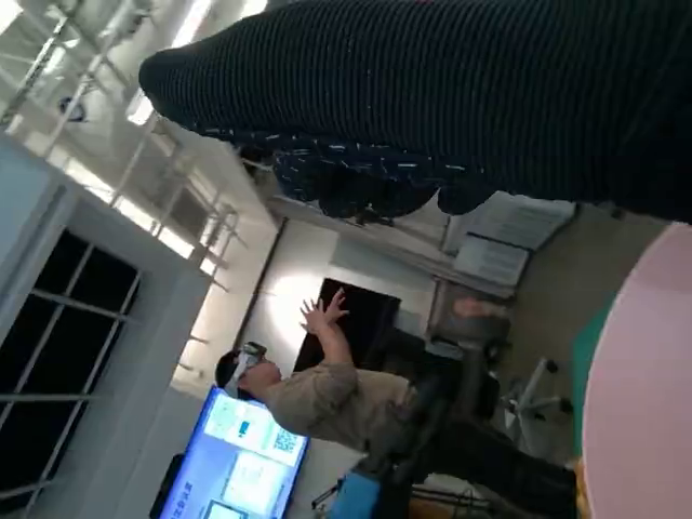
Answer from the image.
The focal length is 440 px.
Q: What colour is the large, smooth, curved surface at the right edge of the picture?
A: Pale pink
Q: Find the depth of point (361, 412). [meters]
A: That's 1.25 m.
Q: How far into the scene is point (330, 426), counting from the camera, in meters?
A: Around 1.28 m.
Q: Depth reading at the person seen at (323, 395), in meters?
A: Its depth is about 1.24 m.
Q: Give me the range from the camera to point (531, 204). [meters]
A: That's 2.43 m.
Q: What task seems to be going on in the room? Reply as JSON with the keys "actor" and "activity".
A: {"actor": "person wearing a headset", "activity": "holding up their hands, apparently using the headset"}
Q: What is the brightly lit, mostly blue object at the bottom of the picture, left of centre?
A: A display screen
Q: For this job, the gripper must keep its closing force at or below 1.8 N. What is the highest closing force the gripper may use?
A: 1.8 N
